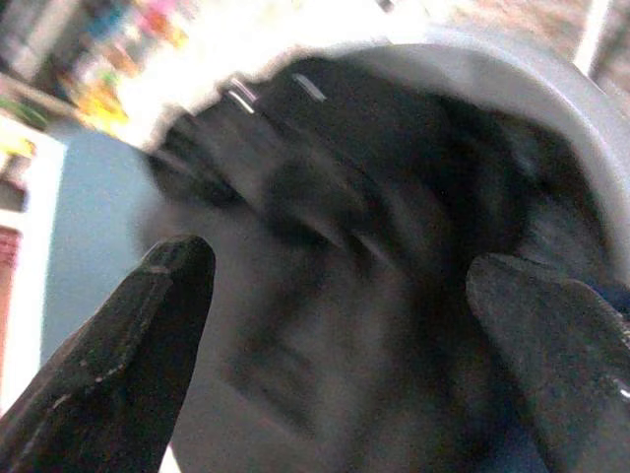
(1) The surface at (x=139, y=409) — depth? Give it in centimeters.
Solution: 6.3 centimeters
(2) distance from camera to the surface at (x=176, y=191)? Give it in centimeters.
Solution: 23.7 centimeters
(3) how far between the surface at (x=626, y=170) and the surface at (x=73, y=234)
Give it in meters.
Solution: 0.405 meters
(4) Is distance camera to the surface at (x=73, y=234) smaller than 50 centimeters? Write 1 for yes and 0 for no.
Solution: 1
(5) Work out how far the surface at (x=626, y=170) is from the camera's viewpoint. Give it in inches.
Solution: 6.5 inches
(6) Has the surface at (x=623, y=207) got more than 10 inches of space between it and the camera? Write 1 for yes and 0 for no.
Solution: 0
